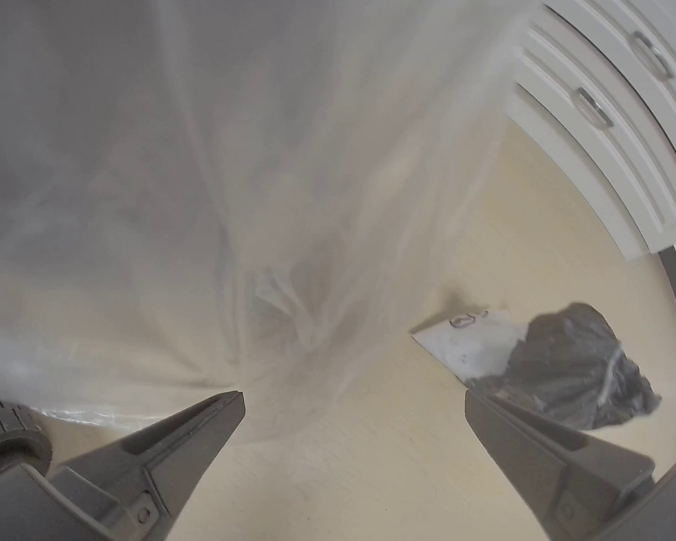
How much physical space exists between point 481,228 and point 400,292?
0.162m

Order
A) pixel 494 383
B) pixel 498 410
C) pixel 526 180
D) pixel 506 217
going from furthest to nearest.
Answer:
pixel 526 180
pixel 506 217
pixel 494 383
pixel 498 410

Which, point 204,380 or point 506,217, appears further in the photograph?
point 506,217

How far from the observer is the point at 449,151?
1.108ft

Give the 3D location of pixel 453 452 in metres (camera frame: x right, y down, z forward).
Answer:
(0.118, 0.188, 0.195)

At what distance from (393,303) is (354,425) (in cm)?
12.3

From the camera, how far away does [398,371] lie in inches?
8.47

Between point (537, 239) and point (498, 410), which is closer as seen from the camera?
point (498, 410)

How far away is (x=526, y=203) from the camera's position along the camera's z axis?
1.113 feet

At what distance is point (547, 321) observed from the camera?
4.62 inches

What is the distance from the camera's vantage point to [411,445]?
192 mm

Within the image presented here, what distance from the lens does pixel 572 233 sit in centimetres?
35.1

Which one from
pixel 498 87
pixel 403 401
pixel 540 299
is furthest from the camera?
pixel 498 87

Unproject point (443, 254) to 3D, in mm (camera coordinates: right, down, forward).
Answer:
(124, -19, 268)

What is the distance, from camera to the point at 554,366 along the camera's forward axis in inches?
4.28

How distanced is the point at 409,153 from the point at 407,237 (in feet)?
0.458

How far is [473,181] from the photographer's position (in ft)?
1.065

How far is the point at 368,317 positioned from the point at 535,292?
257 mm

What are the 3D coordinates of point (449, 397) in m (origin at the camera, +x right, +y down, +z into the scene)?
(0.114, 0.130, 0.214)

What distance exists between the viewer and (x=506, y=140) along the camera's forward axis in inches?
15.65

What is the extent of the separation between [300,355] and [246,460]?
0.349 feet

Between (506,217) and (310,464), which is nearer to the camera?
(310,464)

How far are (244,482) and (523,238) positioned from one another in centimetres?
45.8
